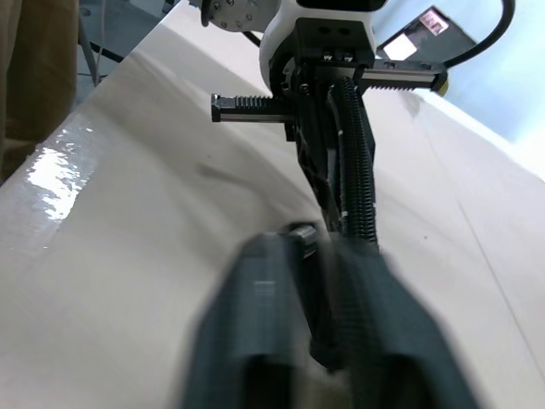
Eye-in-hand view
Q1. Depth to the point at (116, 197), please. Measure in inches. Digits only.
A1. 7.5

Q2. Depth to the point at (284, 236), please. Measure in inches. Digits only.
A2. 3.4

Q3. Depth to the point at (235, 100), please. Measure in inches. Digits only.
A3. 7.7

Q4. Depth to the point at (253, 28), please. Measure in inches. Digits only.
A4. 9.9

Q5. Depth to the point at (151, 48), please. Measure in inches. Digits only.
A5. 12.5

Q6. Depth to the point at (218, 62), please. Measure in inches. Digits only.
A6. 14.3

